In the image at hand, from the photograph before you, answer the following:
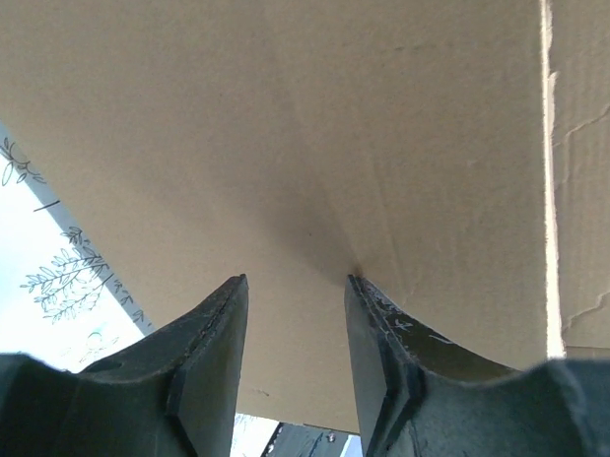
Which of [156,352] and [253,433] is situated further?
[253,433]

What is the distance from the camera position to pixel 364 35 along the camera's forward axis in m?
0.10

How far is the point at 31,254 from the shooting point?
0.601 ft

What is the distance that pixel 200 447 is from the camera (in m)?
0.07

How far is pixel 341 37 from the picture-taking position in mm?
100

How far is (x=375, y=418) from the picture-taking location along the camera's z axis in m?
0.09

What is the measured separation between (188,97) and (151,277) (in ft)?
0.33

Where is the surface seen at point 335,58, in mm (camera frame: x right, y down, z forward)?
(7, -42, 104)

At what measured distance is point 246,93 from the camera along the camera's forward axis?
0.388 ft

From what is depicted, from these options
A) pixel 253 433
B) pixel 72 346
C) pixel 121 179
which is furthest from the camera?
pixel 253 433

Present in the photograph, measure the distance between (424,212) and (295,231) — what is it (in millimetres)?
44

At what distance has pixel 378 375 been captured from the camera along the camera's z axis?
8.4 cm

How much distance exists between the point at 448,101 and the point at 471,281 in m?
0.06

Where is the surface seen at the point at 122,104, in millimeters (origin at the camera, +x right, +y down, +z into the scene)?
(-59, -40, 138)

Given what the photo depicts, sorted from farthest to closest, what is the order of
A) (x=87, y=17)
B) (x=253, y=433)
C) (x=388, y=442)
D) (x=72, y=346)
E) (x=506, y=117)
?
1. (x=253, y=433)
2. (x=72, y=346)
3. (x=87, y=17)
4. (x=506, y=117)
5. (x=388, y=442)

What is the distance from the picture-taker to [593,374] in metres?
0.03

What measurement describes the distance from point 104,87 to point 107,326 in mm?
129

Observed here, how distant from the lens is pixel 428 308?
14.1 cm

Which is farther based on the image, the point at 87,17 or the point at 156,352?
the point at 87,17

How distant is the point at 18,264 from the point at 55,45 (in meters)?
0.10

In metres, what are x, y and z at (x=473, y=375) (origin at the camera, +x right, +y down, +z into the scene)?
(0.027, 0.024, 0.067)

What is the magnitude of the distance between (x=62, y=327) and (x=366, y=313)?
158 millimetres

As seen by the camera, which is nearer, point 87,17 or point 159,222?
point 87,17
